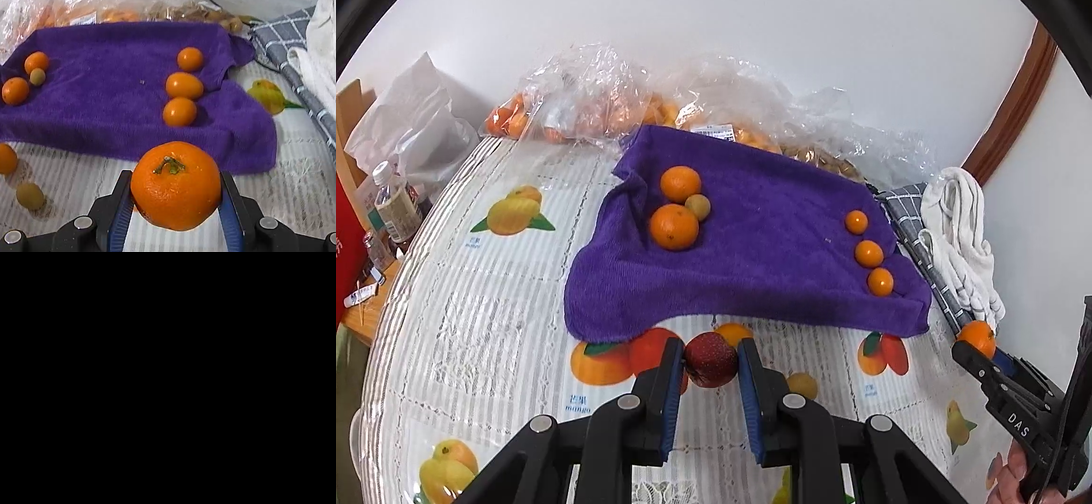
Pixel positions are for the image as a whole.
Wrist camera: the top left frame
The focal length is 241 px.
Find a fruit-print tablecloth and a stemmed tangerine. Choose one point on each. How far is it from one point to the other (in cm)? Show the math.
Fruit-print tablecloth: pixel (307, 218), depth ≈ 18.0 cm
Stemmed tangerine: pixel (175, 185), depth ≈ 9.3 cm
Difference across the image ≈ 13.5 cm
Depth difference = 18.0 - 9.3 = 8.7 cm
Total distance = √(difference across the image² + depth difference²) = √(13.5² + 8.7²) = 16.1 cm
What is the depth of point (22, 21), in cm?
37.2
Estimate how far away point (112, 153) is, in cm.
22.6
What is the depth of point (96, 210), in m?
0.085
